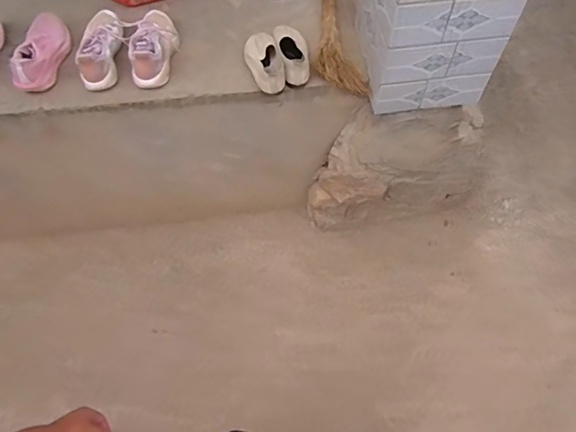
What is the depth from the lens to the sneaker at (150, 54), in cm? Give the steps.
Edges: (162, 11), (140, 88)
Actual span across the line of sight ≈ 22.2 cm
Span in the image = √((162 - 140)² + (88 - 11)²) = 80 px
Focal length ≈ 450 px
Distance = focal length × actual span / span in the image = 450 × 22.2 / 80 = 124.9 cm
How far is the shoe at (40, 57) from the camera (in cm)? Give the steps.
Edges: (57, 16), (22, 91)
Actual span across the line of sight ≈ 21.9 cm
Span in the image = √((57 - 22)² + (91 - 16)²) = 83 px
Distance = focal length × actual span / span in the image = 450 × 21.9 / 83 = 118.7 cm
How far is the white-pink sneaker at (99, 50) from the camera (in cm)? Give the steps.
Edges: (106, 9), (92, 91)
Actual span across the line of sight ≈ 22.9 cm
Span in the image = √((106 - 92)² + (91 - 9)²) = 83 px
Distance = focal length × actual span / span in the image = 450 × 22.9 / 83 = 124.2 cm
